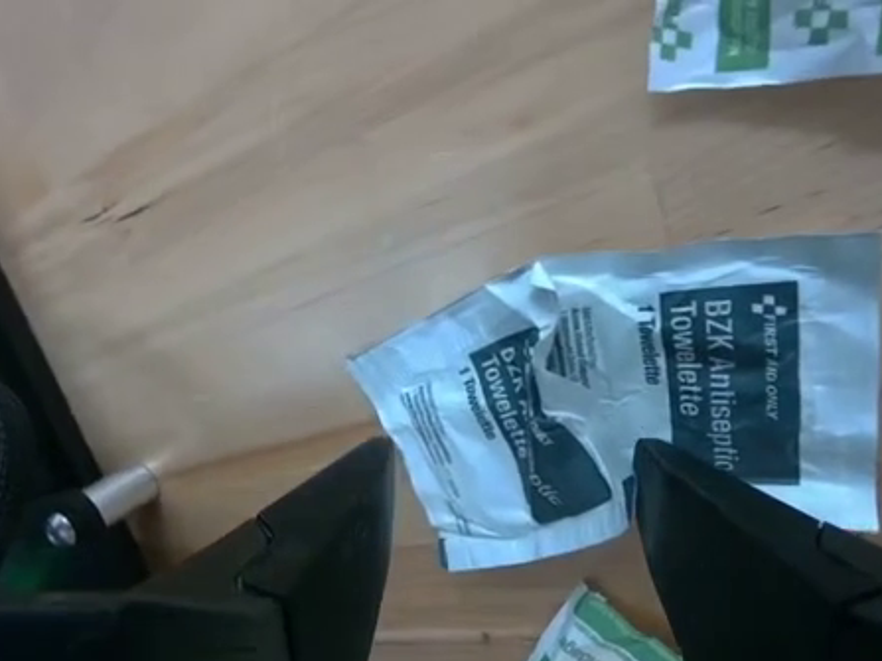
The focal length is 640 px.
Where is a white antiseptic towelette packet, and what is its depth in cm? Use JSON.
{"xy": [697, 346], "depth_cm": 10.5}
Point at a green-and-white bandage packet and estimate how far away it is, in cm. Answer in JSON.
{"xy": [729, 42], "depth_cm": 9.2}
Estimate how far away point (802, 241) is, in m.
0.098
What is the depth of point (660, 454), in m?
0.095
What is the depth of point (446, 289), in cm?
12.7
